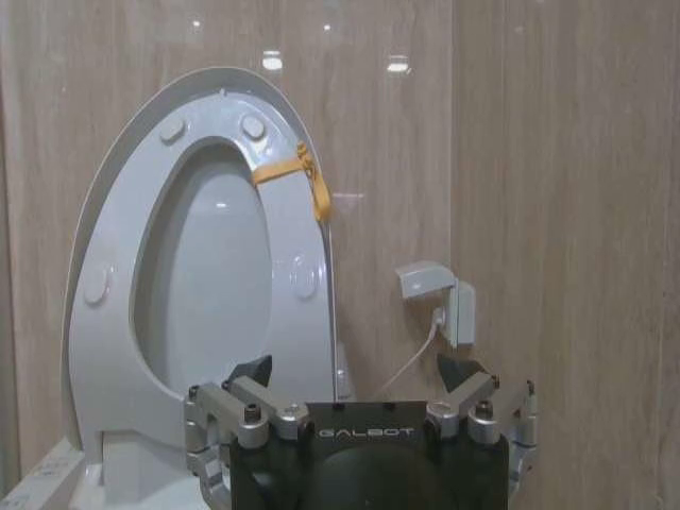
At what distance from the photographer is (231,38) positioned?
0.80 metres

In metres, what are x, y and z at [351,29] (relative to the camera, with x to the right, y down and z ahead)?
(0.016, -0.415, 0.813)

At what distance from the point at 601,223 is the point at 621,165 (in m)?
0.05

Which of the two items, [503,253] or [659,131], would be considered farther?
[503,253]

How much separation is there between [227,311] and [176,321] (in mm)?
79

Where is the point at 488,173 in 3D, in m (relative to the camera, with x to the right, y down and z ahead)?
(0.268, -0.122, 0.635)

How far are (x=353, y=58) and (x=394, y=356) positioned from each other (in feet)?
1.78

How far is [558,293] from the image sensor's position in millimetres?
435

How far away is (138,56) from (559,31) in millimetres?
848

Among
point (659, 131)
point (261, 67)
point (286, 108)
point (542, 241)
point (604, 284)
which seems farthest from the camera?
point (261, 67)

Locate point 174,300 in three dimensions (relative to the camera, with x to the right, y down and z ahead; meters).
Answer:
(-0.268, 0.046, 0.539)

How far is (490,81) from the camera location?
628mm

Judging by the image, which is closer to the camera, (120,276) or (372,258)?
(120,276)

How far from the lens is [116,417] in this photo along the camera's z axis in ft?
1.47

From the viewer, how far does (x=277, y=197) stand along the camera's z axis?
0.51 metres

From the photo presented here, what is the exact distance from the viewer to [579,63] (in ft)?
1.31

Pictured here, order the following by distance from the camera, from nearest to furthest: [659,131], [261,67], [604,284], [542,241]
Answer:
[659,131]
[604,284]
[542,241]
[261,67]

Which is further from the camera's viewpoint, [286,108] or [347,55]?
[347,55]

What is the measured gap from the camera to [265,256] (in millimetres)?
549

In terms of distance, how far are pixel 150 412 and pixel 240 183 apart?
0.28 metres

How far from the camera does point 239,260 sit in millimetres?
551

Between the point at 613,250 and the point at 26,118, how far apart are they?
1.13 meters

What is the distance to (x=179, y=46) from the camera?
2.609ft
